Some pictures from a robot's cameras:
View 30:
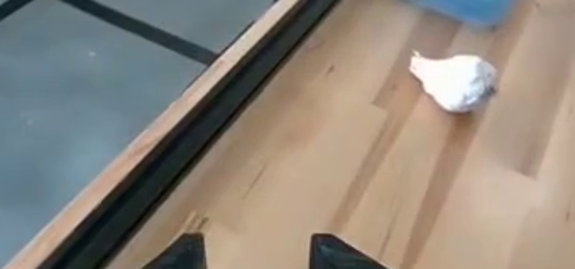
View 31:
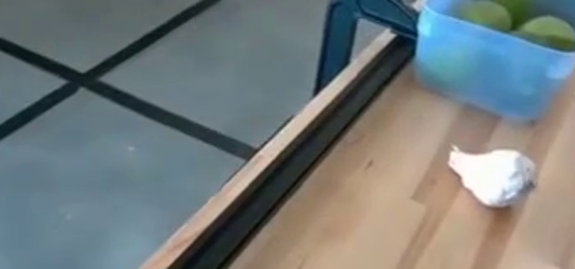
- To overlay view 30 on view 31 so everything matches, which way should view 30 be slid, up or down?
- Down.
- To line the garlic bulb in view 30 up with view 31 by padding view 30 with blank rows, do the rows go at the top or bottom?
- Top.
